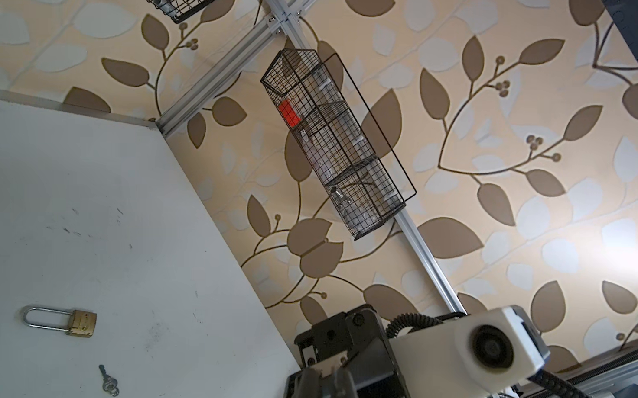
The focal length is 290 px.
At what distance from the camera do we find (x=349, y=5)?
2.277 ft

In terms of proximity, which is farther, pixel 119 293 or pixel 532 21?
pixel 532 21

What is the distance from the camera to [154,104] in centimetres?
74.2

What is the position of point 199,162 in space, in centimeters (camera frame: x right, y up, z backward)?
(-32.8, 9.0, -81.9)

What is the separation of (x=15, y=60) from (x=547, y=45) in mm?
946

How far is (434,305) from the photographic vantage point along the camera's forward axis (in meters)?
0.689

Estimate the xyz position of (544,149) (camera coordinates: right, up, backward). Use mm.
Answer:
(482, 96, -611)

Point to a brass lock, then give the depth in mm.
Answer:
(62, 322), 367 mm

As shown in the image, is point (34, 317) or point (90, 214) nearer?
point (34, 317)

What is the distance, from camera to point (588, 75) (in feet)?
1.927

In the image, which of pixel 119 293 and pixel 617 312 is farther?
pixel 617 312

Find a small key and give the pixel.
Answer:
[107, 380]

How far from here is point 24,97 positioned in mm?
517

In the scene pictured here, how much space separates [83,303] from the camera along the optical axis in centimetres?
39.8

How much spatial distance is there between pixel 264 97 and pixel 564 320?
0.865 meters

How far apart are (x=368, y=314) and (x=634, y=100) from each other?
0.756 metres

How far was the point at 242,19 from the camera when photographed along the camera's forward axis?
26.73 inches

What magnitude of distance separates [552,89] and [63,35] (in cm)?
89.4

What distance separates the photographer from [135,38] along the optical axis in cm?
56.1
